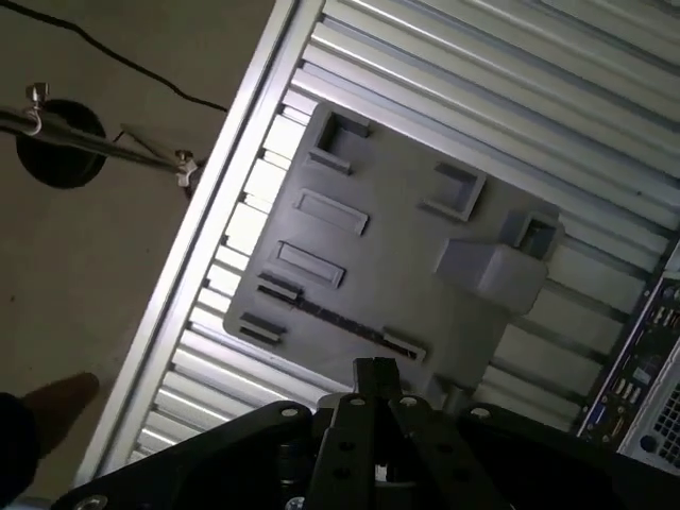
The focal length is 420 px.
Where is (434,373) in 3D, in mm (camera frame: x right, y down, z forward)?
(78, 95, 350)

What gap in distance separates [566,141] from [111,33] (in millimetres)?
1225

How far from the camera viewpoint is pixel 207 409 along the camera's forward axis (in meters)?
0.364

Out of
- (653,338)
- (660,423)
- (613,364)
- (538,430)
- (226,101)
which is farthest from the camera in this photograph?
(226,101)

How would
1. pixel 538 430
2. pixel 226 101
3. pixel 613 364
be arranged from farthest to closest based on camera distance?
pixel 226 101, pixel 613 364, pixel 538 430

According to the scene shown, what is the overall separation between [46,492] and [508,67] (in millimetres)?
1564

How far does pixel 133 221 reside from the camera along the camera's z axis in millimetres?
1124

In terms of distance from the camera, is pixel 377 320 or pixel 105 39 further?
pixel 105 39

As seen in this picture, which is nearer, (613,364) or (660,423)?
(660,423)

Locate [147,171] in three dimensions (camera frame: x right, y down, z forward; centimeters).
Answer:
(-51.4, -23.4, 110.9)

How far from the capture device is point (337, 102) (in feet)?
1.120

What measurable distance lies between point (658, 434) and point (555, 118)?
242mm

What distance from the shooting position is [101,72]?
112.1 cm

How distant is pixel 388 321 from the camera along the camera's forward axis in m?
0.346

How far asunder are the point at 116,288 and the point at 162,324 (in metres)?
0.907

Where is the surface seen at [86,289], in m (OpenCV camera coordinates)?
(-0.699, 0.083, 1.146)

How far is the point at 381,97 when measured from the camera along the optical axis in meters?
0.342

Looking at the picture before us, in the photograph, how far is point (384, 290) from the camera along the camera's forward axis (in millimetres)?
344

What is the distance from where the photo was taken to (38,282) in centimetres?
114.9

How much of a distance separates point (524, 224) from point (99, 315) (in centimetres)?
118.1

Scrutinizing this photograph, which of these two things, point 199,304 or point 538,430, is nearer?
point 538,430

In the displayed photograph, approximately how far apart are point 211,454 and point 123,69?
129.0 cm

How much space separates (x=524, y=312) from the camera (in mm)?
208
